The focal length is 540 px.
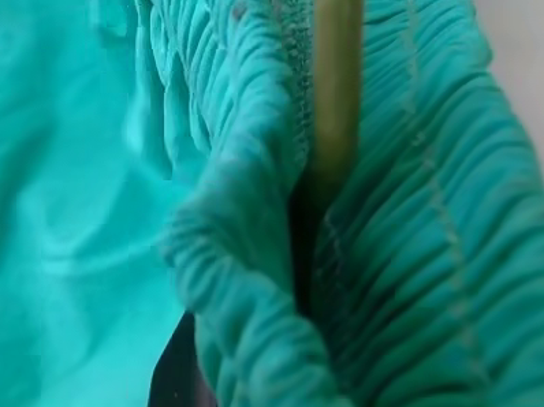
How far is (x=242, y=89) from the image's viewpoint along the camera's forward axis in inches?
2.58

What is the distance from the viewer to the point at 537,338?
0.252 feet

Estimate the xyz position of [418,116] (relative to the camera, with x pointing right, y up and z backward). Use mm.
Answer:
(20, 12, -77)

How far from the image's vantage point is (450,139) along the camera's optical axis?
76 millimetres

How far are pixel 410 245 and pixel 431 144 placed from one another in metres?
0.014

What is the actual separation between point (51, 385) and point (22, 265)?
1.62 inches

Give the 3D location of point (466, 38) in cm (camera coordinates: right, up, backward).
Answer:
(2.9, 2.5, -8.4)

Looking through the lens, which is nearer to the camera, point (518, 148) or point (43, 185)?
point (518, 148)

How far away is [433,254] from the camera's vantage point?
7.5 cm

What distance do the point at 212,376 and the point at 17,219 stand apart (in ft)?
0.462

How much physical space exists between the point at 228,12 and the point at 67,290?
0.384 ft

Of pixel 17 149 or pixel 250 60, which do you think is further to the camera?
pixel 17 149

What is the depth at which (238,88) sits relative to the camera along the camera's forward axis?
0.220 ft

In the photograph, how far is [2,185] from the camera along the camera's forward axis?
18.0 cm

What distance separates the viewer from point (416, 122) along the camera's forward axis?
0.076 metres

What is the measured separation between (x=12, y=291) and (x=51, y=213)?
28 millimetres

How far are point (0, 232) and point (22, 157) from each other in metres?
0.027

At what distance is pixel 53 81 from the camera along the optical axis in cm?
18.5

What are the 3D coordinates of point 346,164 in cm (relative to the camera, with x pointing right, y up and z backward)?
(0.9, 0.5, -7.0)

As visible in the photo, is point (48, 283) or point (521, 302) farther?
point (48, 283)

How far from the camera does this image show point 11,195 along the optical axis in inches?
7.02
